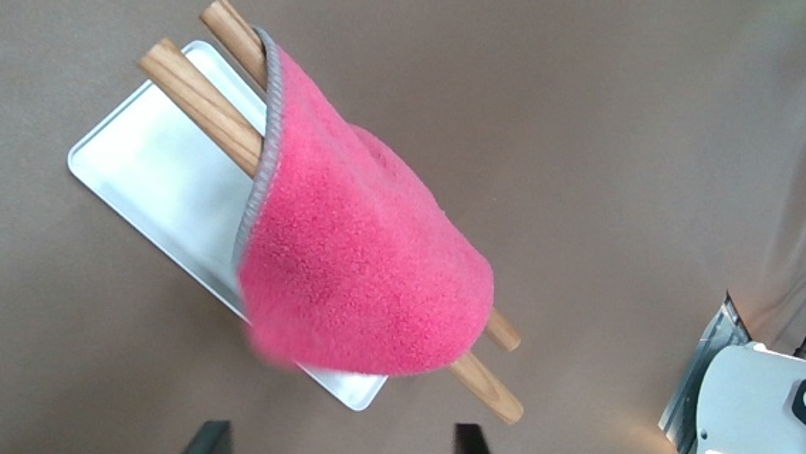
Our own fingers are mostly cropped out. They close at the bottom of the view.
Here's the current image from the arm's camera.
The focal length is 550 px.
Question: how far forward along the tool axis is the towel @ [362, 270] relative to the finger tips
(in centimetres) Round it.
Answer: roughly 6cm

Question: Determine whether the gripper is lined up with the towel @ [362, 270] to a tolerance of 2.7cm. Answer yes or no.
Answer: no

